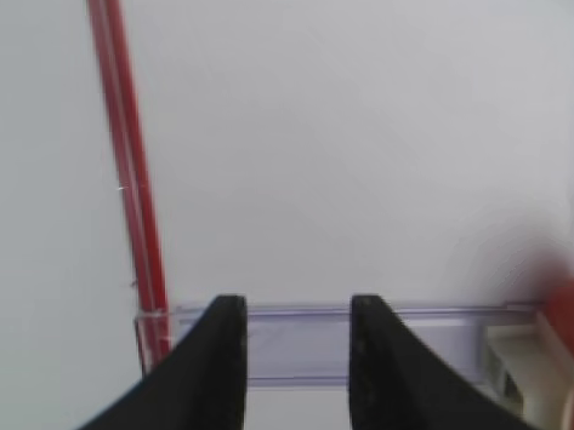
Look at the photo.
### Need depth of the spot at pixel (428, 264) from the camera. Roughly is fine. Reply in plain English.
Depth: 22 cm.

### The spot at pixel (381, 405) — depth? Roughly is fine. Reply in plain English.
Somewhere near 9 cm.

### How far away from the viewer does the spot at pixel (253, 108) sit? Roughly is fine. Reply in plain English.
20 cm.

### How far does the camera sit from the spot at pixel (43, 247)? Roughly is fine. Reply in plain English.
About 23 cm from the camera.

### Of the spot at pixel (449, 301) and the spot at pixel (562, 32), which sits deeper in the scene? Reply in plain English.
The spot at pixel (449, 301).

